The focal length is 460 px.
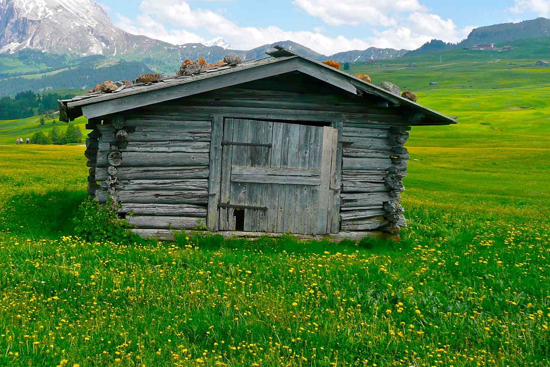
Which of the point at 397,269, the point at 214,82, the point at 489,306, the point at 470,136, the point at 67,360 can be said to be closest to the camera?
the point at 67,360

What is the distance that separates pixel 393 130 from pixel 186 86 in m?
5.33

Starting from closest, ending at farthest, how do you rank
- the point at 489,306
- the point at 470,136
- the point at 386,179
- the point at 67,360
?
the point at 67,360 < the point at 489,306 < the point at 386,179 < the point at 470,136

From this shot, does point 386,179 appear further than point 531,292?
Yes

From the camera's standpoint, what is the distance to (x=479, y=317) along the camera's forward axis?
6141 millimetres

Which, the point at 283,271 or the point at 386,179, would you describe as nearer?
the point at 283,271

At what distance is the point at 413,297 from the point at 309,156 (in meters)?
4.96

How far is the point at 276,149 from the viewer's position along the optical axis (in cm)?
1084

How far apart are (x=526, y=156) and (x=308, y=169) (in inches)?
1762

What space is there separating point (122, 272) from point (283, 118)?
5.48 m

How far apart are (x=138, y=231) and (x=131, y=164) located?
1491mm

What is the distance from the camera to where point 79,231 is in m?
9.72

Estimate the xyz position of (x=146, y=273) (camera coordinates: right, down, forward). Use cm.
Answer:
(-199, 139, 720)

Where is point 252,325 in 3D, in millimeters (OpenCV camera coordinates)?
(-272, 1694, 5555)

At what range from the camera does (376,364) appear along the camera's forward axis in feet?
16.0

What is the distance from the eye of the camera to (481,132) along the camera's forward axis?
254 feet

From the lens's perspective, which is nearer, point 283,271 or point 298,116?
point 283,271

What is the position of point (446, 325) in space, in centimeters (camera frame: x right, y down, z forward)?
(222, 183, 599)

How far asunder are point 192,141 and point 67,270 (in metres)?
4.55

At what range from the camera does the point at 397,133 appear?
1170cm

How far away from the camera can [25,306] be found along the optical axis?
5.62 m

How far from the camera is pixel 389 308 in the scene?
6527 mm

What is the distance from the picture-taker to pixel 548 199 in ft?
85.5
